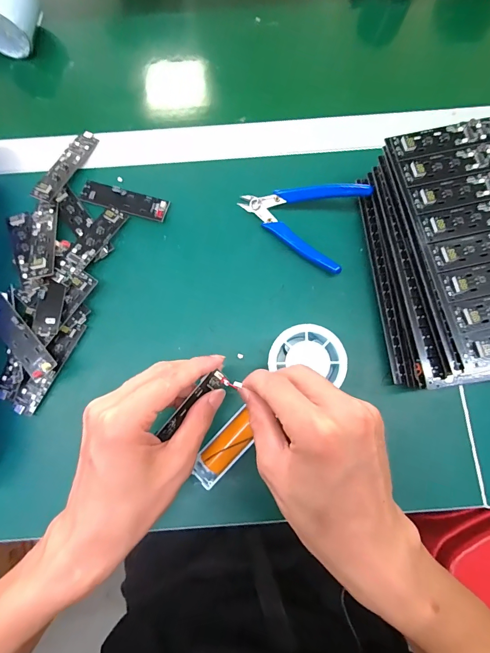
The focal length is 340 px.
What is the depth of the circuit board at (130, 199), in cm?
34.2
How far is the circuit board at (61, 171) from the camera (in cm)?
34.9
